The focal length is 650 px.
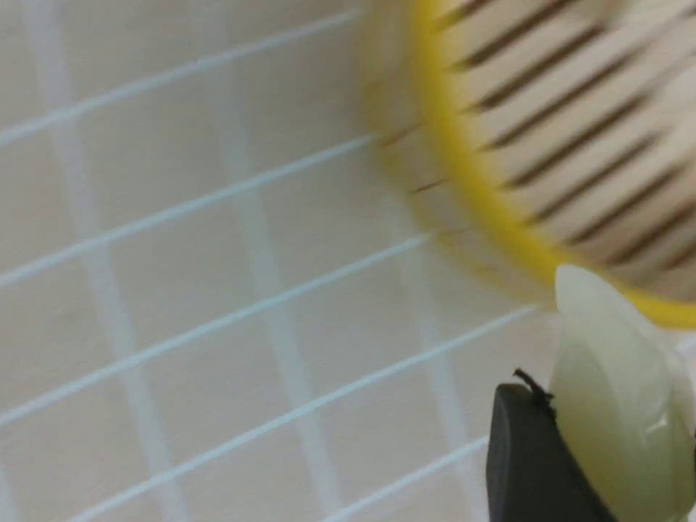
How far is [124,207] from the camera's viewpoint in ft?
0.701

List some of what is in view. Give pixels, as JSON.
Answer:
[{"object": "pale green dumpling", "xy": [610, 341]}]

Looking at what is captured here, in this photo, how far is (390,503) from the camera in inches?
9.21

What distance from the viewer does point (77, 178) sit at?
0.211m

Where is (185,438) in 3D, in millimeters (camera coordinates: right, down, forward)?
(-54, 60, 221)

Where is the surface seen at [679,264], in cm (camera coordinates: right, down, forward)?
(11.1, 0.1, 21.7)

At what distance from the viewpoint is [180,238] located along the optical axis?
217 millimetres

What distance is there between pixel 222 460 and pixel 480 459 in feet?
0.303

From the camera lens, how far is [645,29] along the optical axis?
20.6 centimetres

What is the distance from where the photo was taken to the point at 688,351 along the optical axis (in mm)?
251

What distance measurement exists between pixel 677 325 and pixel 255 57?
15.4 cm

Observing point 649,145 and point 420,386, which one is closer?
point 649,145

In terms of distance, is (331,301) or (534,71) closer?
(534,71)

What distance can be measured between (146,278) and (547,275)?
12.7cm

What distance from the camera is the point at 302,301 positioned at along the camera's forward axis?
8.85 inches

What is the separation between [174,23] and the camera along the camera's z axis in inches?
8.34

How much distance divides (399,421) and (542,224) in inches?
3.37
